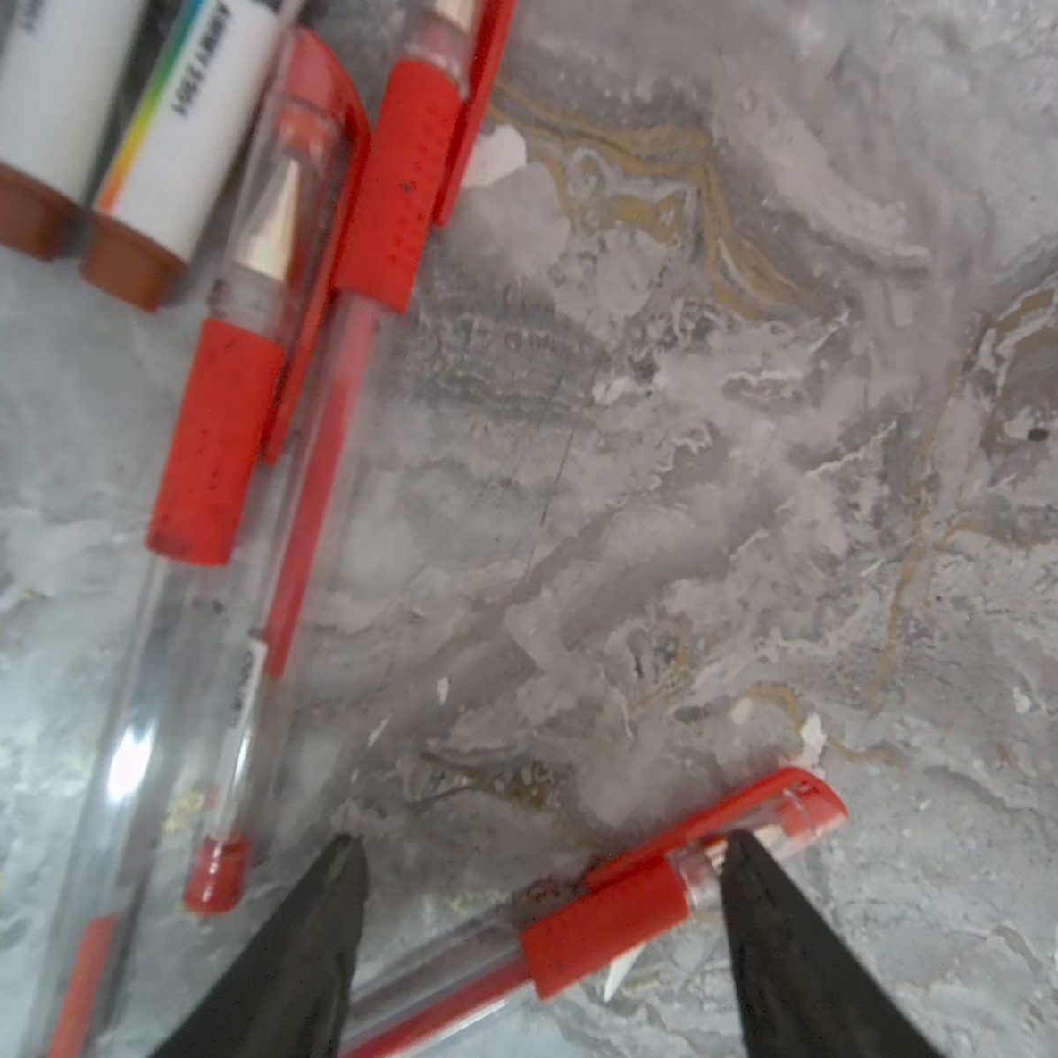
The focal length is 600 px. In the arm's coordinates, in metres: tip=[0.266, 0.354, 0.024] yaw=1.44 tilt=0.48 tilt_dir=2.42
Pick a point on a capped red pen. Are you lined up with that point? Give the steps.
Capped red pen: pixel (607, 913)
Where the gripper would land: (533, 828)
Error right in the picture: about 0.012 m
Error up in the picture: about -0.015 m
Picture right, in the arm's axes = (cos(yaw), sin(yaw)) = (cos(1.44), sin(1.44)) = (0.130, 0.991)
Picture up, in the arm's axes = (-sin(yaw), cos(yaw)) = (-0.991, 0.130)
Move = error right * picture right + error up * picture up = 0.012 * (0.130, 0.991) + (-0.015) * (-0.991, 0.130) = (0.016, 0.010) m
New position = tip + move = (0.266, 0.354) + (0.016, 0.010) = (0.282, 0.364) m
Distance to move = sqrt(0.016^2 + 0.010^2) = 0.019 m
Lined up (within 0.02 m)? 0.019 < 0.02, so yes
